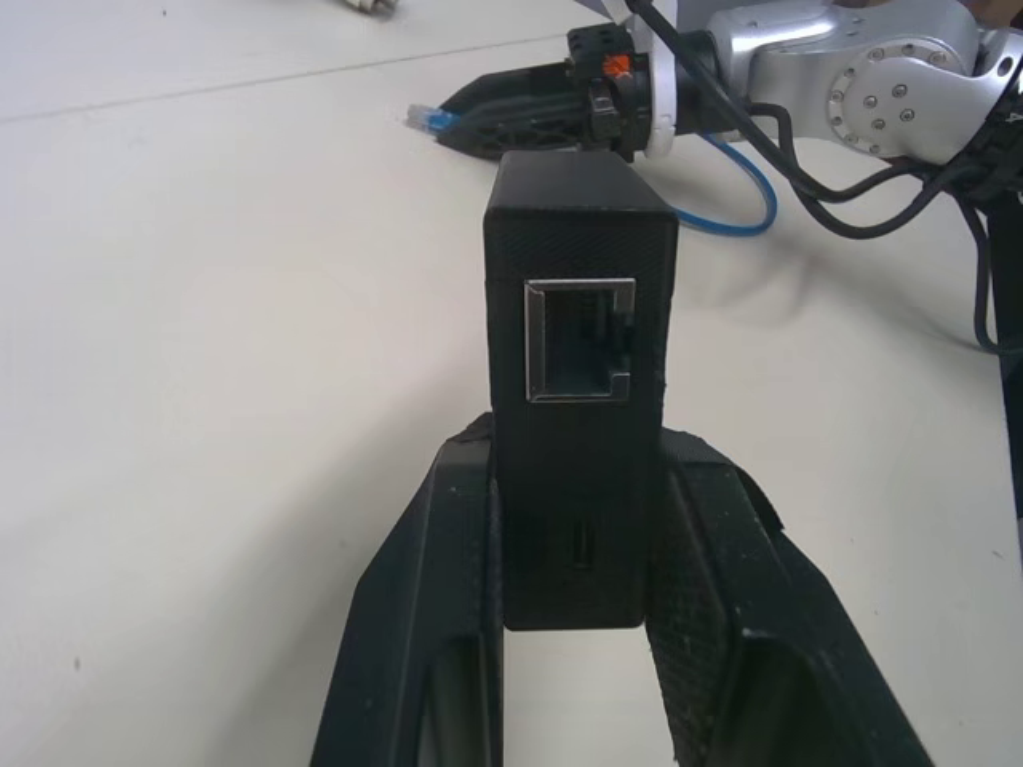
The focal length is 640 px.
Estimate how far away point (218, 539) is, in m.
0.15
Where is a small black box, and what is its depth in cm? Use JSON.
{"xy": [579, 385], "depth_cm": 7.4}
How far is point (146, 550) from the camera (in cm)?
14.0
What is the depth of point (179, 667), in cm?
12.7
